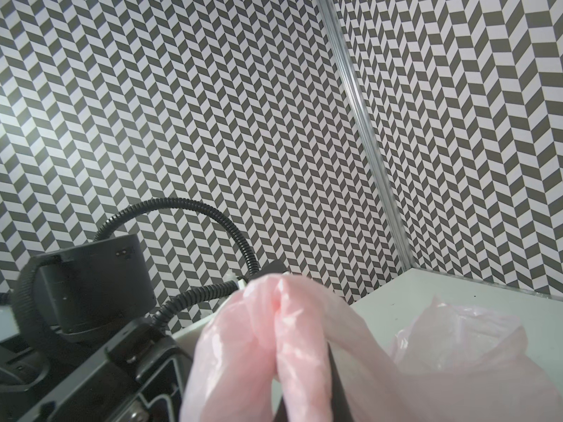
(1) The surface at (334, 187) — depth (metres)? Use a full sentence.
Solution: In this image, the depth of the surface at (334, 187) is roughly 0.677 metres.
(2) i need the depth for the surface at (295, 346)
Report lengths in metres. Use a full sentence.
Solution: The surface at (295, 346) is at a depth of 0.072 metres.
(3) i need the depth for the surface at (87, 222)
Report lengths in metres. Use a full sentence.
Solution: The surface at (87, 222) lies at roughly 0.566 metres from the camera.
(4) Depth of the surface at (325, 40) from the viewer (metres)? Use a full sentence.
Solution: The estimated depth of the surface at (325, 40) from the camera is 0.677 metres.
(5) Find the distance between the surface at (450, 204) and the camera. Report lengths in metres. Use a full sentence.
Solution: The surface at (450, 204) appears at a camera distance of 0.526 metres.
